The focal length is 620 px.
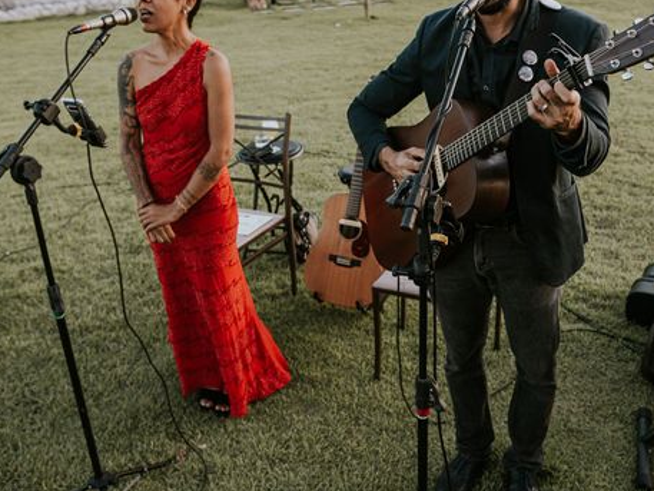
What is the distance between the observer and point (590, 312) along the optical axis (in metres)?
4.14

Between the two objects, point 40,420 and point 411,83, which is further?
point 40,420

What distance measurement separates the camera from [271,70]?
36.7ft

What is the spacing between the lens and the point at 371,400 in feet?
11.8

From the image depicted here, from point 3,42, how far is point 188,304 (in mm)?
15241

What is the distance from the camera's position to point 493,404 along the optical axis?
11.5 ft

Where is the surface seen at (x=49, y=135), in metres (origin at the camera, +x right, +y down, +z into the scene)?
(-3.89, -1.56, 8.80)

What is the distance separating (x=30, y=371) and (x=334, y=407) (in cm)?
203

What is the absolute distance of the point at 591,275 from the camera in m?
4.53

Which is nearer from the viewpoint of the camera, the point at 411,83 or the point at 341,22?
the point at 411,83

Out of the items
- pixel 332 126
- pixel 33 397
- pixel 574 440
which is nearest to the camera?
pixel 574 440

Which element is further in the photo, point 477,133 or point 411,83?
point 411,83

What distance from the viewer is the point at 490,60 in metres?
2.19

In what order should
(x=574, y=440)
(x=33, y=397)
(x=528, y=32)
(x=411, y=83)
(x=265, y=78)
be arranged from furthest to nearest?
(x=265, y=78) > (x=33, y=397) > (x=574, y=440) > (x=411, y=83) > (x=528, y=32)

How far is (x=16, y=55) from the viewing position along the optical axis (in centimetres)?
1405

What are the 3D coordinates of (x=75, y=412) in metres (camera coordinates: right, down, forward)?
(-1.48, 0.99, 3.76)

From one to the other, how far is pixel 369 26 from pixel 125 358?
12256 millimetres

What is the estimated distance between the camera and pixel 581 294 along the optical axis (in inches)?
171

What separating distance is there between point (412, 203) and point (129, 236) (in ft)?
15.0

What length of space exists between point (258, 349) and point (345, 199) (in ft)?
4.02

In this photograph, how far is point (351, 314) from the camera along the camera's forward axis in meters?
4.43

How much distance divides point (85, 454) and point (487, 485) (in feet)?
7.01

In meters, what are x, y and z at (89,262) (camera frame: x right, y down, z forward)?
(-2.01, 0.14, 5.33)
